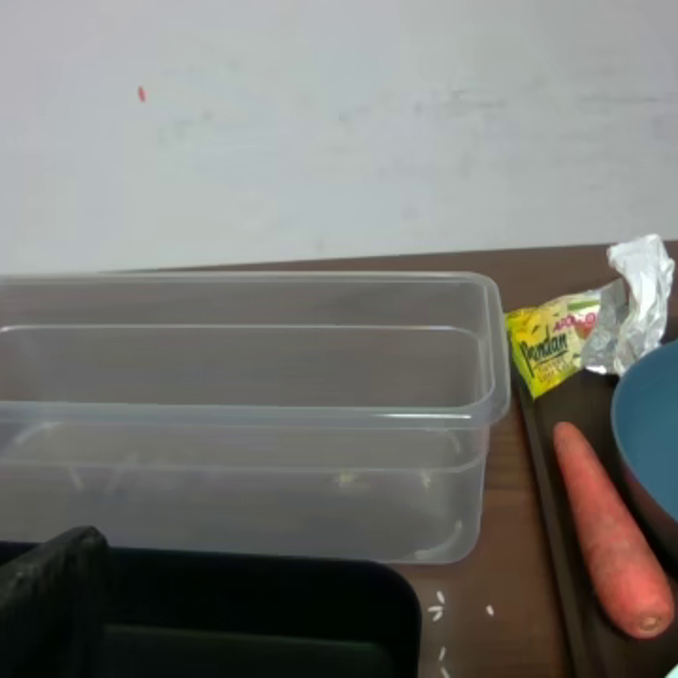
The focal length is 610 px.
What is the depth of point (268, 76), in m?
0.531
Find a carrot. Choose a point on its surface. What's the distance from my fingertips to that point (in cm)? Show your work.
Where the fingertips would meet: at (397, 555), depth ≈ 9.5 cm
Carrot: at (631, 584), depth ≈ 24.3 cm
Forward = object depth - fingertip depth = 24.3 - 9.5 = 14.8 cm
Right of the fingertips ≈ 9.2 cm
Down from the fingertips ≈ 6.4 cm
Total distance = sqrt(forward^2 + right^2 + down^2) = sqrt(14.8^2 + 9.2^2 + 6.4^2) = 18.6 cm
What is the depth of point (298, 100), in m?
0.541
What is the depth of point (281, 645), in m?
0.255
